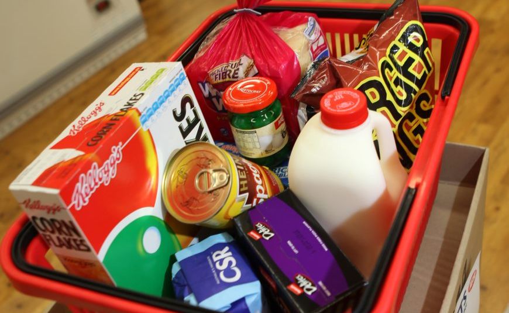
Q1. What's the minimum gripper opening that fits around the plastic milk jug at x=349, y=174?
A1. Something like 4.4 inches.

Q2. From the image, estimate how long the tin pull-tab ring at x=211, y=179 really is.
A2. Approximately 1.5 inches.

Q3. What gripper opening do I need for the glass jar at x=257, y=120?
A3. It's about 2.3 inches across.

